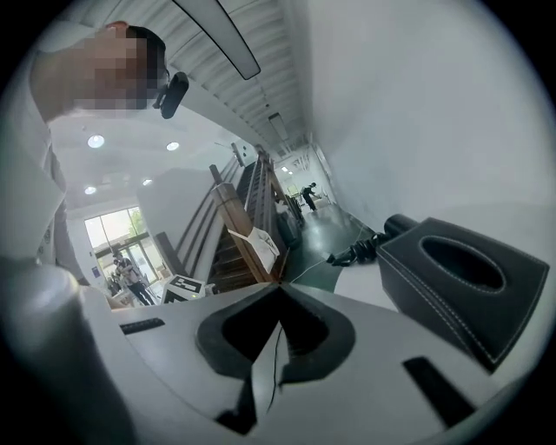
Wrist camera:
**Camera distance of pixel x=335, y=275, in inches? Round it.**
Around 53 inches

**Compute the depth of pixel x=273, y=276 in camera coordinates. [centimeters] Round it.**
Around 116 centimeters

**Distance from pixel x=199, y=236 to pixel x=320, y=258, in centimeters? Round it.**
Around 211 centimeters

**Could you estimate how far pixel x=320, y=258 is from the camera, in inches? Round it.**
Around 70 inches

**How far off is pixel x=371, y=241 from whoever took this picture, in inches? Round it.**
Around 11 inches

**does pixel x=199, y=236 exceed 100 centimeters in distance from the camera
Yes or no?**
Yes

